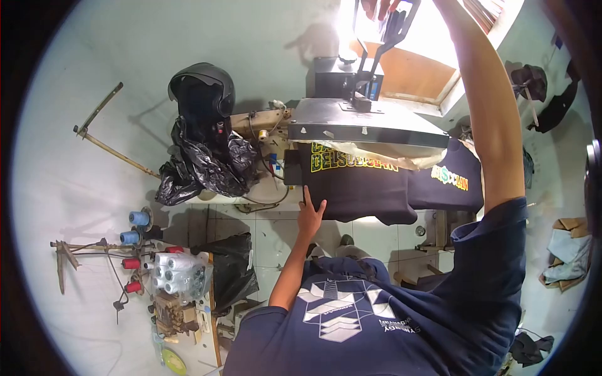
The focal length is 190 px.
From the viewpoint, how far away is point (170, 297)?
0.616 m

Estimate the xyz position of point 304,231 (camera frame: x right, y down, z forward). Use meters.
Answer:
(-0.008, 0.135, 0.589)

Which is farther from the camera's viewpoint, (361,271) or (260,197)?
(260,197)

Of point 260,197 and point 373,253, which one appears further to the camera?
point 373,253

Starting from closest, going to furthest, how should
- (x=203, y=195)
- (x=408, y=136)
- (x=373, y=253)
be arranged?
(x=408, y=136) → (x=203, y=195) → (x=373, y=253)

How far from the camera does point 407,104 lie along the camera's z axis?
37.88 inches

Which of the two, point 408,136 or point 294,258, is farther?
point 294,258

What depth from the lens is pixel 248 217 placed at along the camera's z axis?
5.284 feet

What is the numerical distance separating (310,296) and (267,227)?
124.7 cm

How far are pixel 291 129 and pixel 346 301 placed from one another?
362 millimetres

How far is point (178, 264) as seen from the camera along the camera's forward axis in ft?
1.992

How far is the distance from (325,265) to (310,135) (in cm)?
40.3

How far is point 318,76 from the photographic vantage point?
2.103 feet

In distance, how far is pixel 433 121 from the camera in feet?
3.114

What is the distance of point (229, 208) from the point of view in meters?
1.659

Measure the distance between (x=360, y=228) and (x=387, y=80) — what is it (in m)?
1.164

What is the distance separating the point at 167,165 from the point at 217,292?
716mm

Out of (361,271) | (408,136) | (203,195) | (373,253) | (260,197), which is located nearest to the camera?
(408,136)

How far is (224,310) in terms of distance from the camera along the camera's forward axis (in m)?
0.822

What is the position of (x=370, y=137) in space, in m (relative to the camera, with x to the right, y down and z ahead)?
(0.131, -0.105, 0.374)

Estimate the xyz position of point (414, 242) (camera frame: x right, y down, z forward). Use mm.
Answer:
(972, 489, 1498)

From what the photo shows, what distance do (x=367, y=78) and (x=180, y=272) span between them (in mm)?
936

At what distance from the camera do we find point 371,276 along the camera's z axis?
1.600 feet
